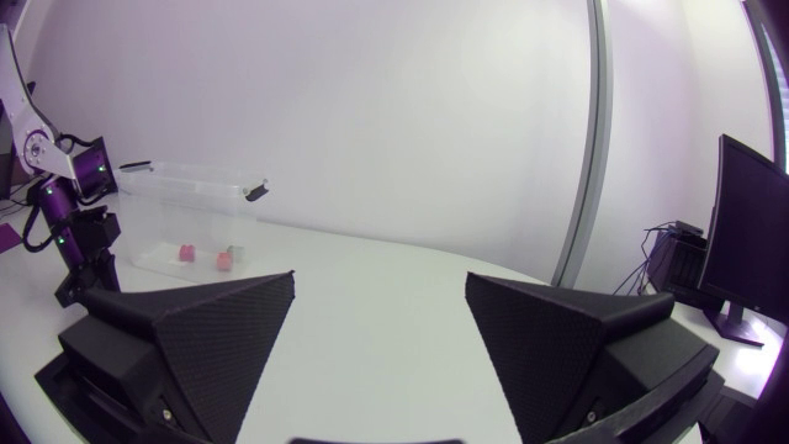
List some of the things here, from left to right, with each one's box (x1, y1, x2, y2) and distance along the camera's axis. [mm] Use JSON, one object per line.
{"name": "clear plastic bin", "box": [113, 163, 265, 284], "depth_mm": 359}
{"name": "pink cube", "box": [179, 244, 195, 263], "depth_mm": 376}
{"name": "pink cube", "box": [217, 253, 233, 271], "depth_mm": 388}

